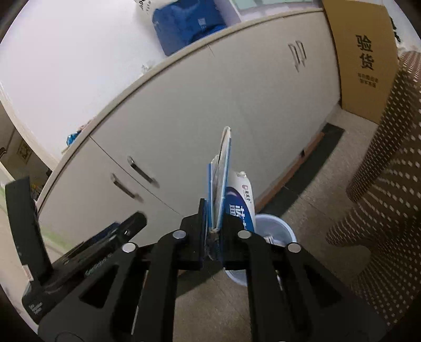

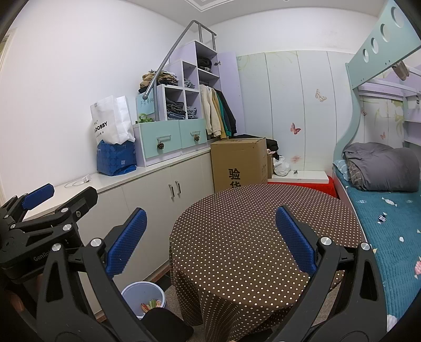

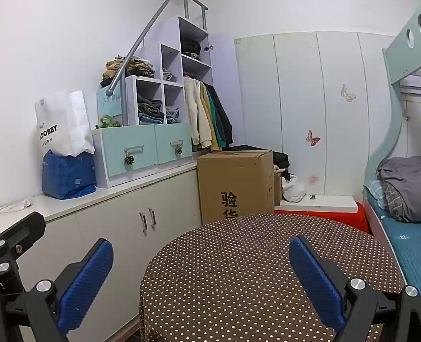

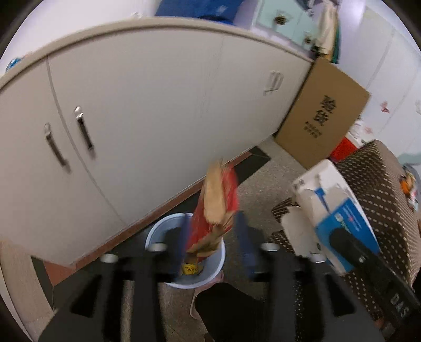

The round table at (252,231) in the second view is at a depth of 38.1 cm.
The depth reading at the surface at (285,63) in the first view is 49.0 cm.
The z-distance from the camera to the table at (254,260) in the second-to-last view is 44.6 cm.
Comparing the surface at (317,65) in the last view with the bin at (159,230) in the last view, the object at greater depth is the surface at (317,65) in the last view.
